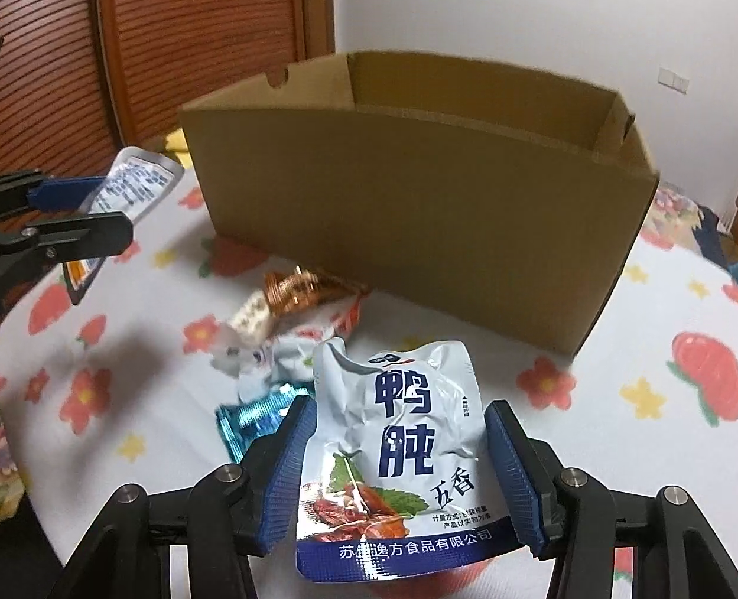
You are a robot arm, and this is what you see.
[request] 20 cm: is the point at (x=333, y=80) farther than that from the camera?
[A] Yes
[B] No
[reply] [A] Yes
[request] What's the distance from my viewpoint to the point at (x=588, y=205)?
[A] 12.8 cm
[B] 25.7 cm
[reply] [A] 12.8 cm
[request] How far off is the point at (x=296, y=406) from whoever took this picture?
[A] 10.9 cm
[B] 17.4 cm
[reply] [A] 10.9 cm
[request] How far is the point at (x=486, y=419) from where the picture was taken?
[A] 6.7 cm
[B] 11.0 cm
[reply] [B] 11.0 cm
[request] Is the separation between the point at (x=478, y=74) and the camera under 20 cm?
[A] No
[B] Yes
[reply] [A] No
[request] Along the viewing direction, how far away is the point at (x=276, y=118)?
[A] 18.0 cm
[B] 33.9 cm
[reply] [A] 18.0 cm
